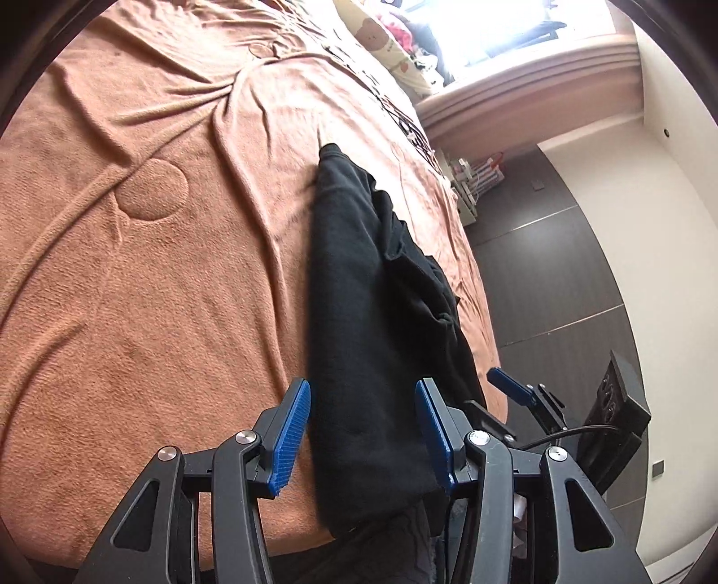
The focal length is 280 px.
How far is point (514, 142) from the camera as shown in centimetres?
148.4

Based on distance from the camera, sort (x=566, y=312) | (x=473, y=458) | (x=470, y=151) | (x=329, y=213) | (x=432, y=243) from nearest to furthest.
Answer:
(x=473, y=458)
(x=329, y=213)
(x=432, y=243)
(x=566, y=312)
(x=470, y=151)

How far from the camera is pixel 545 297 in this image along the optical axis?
4.445ft

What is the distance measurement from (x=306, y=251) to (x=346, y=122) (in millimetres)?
318

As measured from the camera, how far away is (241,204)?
0.20 meters

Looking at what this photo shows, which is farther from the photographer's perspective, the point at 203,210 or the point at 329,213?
the point at 329,213

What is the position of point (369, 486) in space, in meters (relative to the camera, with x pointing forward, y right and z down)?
(0.164, 0.007, 0.120)

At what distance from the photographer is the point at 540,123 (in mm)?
1288

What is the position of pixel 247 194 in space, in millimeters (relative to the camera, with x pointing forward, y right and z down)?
(198, -92, -97)

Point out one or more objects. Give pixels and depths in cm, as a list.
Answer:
- brown bedspread (135, 279): 12.0 cm
- black garment (359, 288): 23.0 cm

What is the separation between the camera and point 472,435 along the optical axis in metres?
0.08

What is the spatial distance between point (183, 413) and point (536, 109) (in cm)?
217.6

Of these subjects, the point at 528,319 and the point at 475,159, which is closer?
the point at 528,319

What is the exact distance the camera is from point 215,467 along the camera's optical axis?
0.197 feet

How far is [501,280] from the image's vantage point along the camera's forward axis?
156.4 cm

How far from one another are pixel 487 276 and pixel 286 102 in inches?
64.35

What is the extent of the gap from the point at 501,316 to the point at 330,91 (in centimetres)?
150.8

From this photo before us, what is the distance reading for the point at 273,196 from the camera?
23.2 cm
